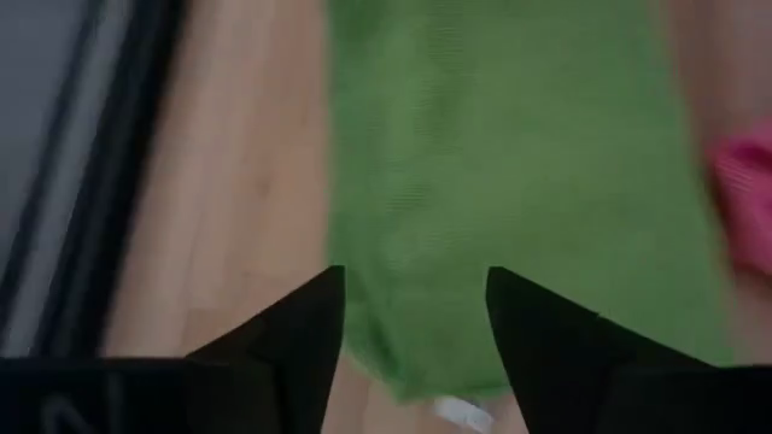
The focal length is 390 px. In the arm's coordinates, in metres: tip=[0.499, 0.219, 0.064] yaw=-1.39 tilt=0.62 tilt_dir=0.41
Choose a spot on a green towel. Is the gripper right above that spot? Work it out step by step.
Green towel: pixel (513, 157)
Spot straight below the gripper: (435, 299)
Offset right in the image ≈ 0.037 m
Offset up in the image ≈ 0.062 m
Image right, in the arm's axes = (cos(yaw), sin(yaw)) = (cos(-1.39), sin(-1.39)) = (0.180, -0.984)
Image up, in the arm's axes = (-sin(yaw), cos(yaw)) = (0.984, 0.180)
Move = offset right × image right + offset up × image up = 0.037 × (0.180, -0.984) + 0.062 × (0.984, 0.180) = (0.068, -0.025) m
New position = tip + move = (0.499, 0.219) + (0.068, -0.025) = (0.567, 0.194) m
Distance to move = √(0.068² + (-0.025)²) = 0.072 m
Lined up (within 0.02 m)? 0.072 ≥ 0.02, so no
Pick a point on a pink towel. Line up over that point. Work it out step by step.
Pink towel: pixel (741, 157)
Spot straight below the gripper: (435, 299)
Offset right in the image ≈ 0.119 m
Offset up in the image ≈ 0.051 m
Image right, in the arm's axes = (cos(yaw), sin(yaw)) = (cos(-1.39), sin(-1.39)) = (0.180, -0.984)
Image up, in the arm's axes = (-sin(yaw), cos(yaw)) = (0.984, 0.180)
Move = offset right × image right + offset up × image up = 0.119 × (0.180, -0.984) + 0.051 × (0.984, 0.180) = (0.072, -0.108) m
New position = tip + move = (0.499, 0.219) + (0.072, -0.108) = (0.571, 0.111) m
Distance to move = √(0.072² + (-0.108)²) = 0.130 m
Already lined up (within 0.02 m)? 0.130 ≥ 0.02, so no
